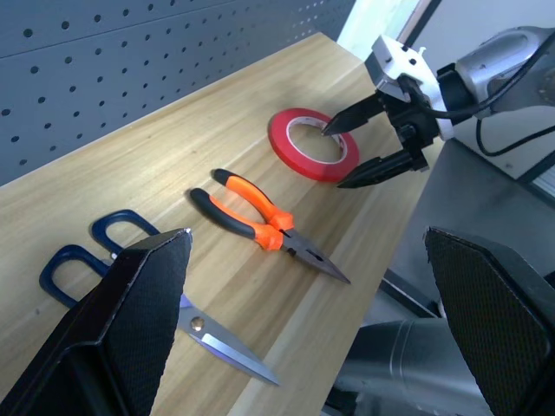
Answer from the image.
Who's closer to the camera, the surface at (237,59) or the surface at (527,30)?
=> Comparing how far the surface at (237,59) and the surface at (527,30) are from the camera, the nearer is the surface at (527,30).
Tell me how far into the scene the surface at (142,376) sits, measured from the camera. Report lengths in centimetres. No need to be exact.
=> The camera is separated from the surface at (142,376) by 7 cm.
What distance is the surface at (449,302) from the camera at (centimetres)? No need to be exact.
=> The surface at (449,302) sits 9 cm from the camera.
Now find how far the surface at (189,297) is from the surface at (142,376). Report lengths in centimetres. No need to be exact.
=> The estimated distance from the surface at (189,297) to the surface at (142,376) is 18 cm.
